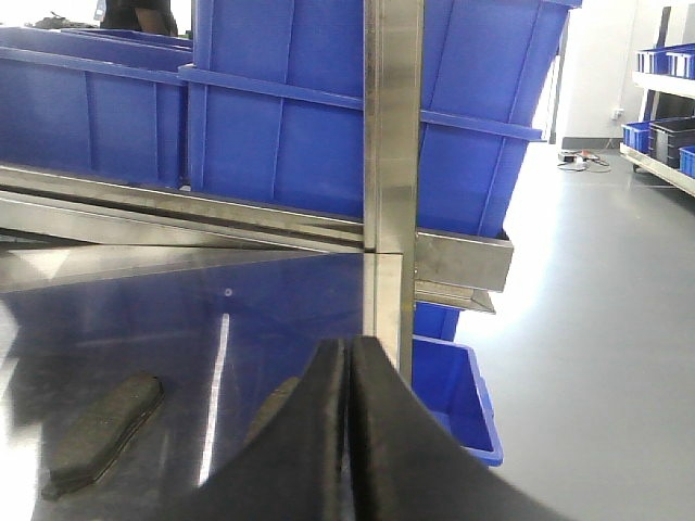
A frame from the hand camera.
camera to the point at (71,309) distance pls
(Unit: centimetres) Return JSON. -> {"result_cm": 52.3}
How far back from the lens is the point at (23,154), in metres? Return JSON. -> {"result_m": 0.803}
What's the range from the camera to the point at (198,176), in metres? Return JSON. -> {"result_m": 0.750}
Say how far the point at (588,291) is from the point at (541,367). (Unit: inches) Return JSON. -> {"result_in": 28.7}
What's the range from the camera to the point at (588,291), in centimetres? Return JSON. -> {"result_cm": 246.3}
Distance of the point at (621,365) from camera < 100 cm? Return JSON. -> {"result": false}
